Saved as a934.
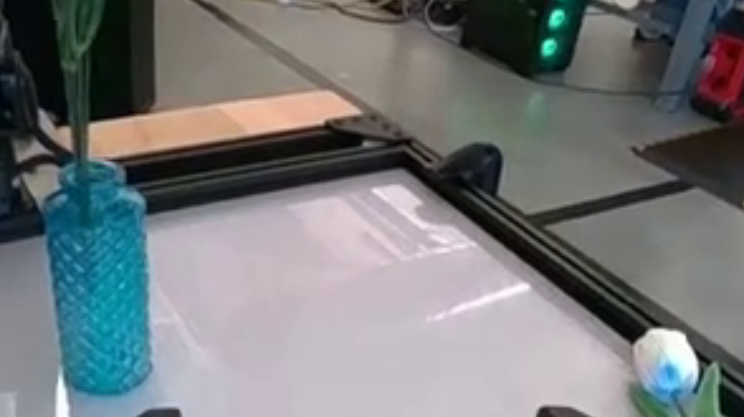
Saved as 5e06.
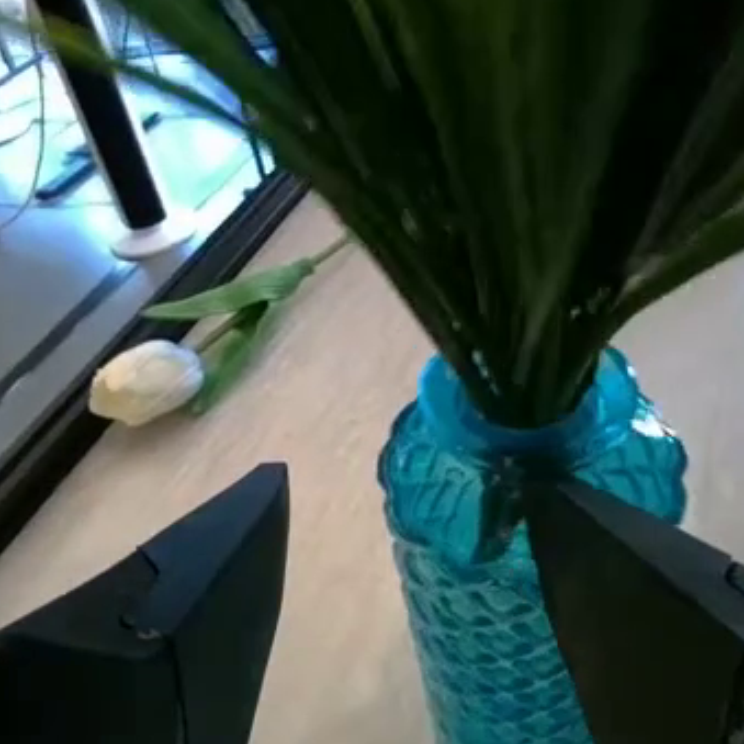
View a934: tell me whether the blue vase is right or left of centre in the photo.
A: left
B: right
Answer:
A
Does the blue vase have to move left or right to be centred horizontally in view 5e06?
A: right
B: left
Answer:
B
